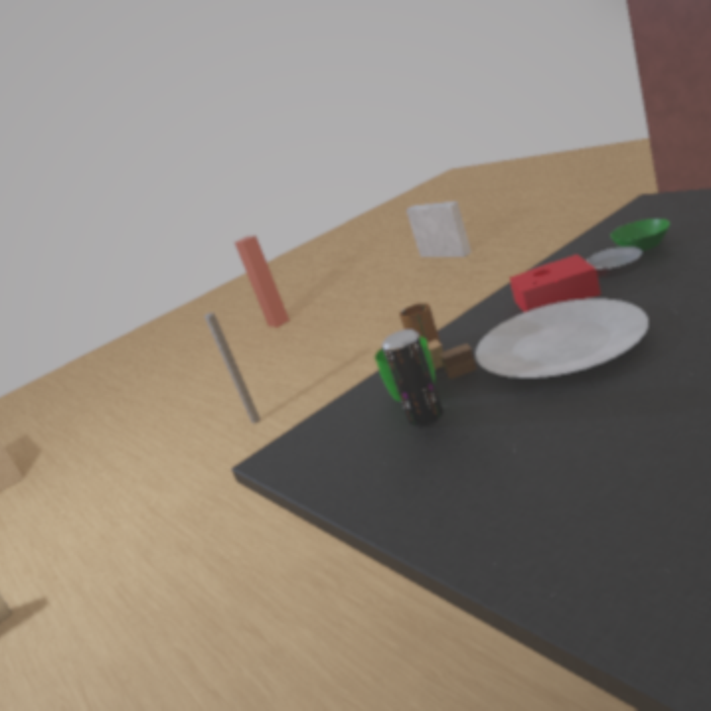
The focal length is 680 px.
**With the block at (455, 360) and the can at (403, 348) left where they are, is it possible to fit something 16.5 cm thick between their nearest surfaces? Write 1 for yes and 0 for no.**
0

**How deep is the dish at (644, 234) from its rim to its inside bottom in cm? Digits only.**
3.0

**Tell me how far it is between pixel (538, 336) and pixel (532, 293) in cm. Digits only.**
10.7

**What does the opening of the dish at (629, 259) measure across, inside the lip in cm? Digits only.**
9.5

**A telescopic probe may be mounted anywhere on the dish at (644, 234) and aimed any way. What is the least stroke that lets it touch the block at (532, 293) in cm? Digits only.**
11.1

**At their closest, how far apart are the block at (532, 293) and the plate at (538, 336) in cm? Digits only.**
1.5

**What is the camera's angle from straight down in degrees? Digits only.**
69

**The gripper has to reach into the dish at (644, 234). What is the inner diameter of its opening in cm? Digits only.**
10.3

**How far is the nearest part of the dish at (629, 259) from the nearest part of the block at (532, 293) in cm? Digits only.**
1.8

